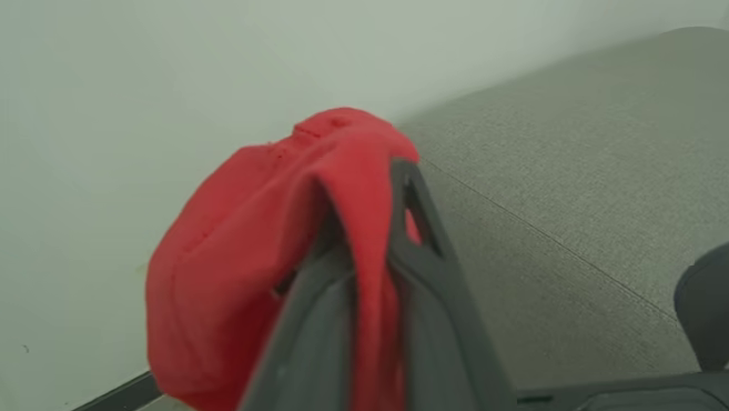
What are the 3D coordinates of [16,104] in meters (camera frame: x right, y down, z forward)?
(-0.272, -0.078, 0.415)

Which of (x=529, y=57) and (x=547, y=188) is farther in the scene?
(x=529, y=57)

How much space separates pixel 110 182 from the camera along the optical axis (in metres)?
0.507

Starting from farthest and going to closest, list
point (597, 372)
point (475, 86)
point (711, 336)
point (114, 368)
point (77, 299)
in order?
point (475, 86)
point (114, 368)
point (77, 299)
point (597, 372)
point (711, 336)

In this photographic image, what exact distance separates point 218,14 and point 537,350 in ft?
1.462

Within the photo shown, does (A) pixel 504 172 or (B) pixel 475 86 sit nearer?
(A) pixel 504 172

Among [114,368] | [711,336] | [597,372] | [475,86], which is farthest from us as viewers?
[475,86]

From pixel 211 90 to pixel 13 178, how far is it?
0.186 m

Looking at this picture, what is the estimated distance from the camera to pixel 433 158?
2.020 feet

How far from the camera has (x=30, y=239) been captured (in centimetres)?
48.4

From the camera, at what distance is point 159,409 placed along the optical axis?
673 millimetres

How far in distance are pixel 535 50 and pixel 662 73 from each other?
21.7 centimetres

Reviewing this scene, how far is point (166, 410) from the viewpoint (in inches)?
26.44

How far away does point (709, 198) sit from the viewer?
552mm

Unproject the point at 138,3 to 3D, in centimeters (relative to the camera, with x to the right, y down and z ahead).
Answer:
(-18.7, -16.6, 43.4)

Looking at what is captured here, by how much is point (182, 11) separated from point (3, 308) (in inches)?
12.55

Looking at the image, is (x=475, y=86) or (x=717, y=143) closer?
(x=717, y=143)

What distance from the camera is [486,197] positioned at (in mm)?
568

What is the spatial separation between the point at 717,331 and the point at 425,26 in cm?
57.6

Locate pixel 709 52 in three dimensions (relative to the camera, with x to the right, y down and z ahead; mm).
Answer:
(692, -302, 1015)

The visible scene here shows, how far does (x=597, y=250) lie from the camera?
1.660 feet

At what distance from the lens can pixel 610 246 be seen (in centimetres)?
50.6

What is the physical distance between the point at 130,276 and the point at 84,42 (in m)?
0.260
